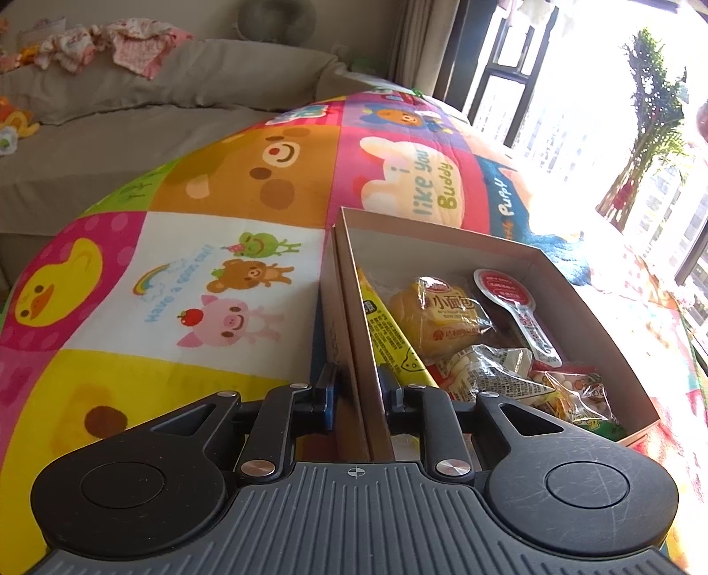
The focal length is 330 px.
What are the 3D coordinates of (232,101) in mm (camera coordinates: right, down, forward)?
(-455, -698, 1005)

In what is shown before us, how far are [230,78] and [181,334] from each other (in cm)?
115.6

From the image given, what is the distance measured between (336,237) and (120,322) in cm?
17.4

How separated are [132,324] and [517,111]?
3.30m

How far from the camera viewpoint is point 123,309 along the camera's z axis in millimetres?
215

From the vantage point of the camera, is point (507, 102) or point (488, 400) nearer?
point (488, 400)

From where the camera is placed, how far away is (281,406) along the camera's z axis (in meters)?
0.09

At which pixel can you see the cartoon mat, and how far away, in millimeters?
[213, 283], 246 millimeters

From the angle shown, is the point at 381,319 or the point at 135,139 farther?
the point at 135,139

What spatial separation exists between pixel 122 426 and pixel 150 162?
2.099 feet

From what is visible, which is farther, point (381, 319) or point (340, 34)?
point (340, 34)

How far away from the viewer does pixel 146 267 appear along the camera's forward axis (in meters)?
0.27

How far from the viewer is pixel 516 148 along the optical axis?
264.4 centimetres

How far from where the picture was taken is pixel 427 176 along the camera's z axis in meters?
0.38

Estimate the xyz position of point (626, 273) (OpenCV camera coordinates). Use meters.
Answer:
(0.480, -0.035, 0.447)

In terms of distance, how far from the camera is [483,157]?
1.468 ft

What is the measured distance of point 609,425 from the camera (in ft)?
0.48

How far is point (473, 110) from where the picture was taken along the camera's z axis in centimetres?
308.2
